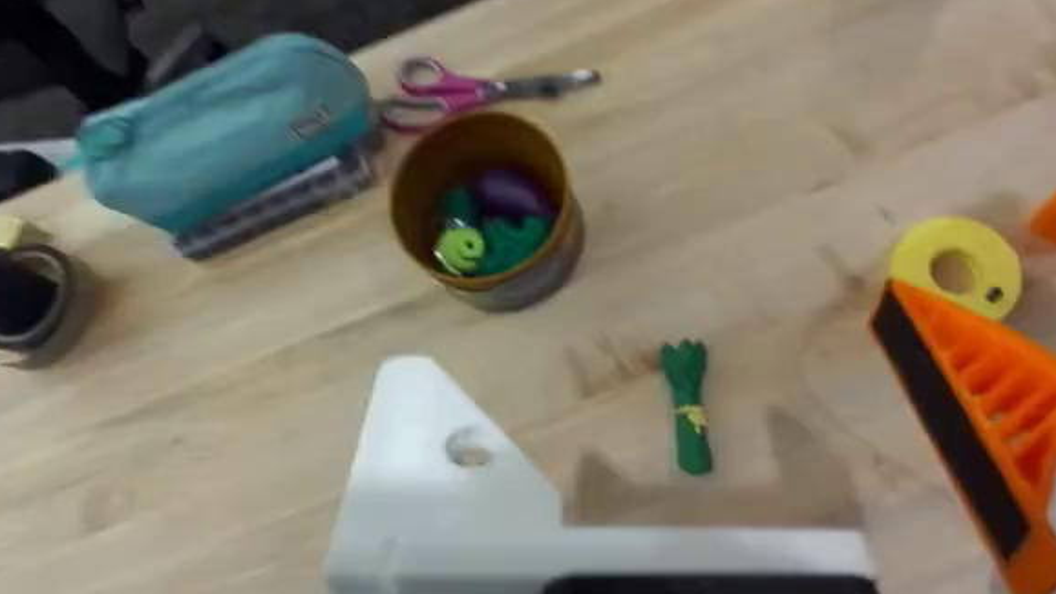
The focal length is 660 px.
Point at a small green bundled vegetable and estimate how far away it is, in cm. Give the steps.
Position in the image: (686, 357)
Opposite edges: (682, 342), (689, 472)
Size in the image = √((689 − 682)² + (472 − 342)²) = 130 px
Real size ≈ 10.2 cm
Depth = focal length × real size / size in the image = 660 × 10.2 / 130 = 51.8 cm
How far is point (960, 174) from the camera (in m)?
0.570
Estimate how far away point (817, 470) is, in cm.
49.3
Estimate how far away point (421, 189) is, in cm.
55.6
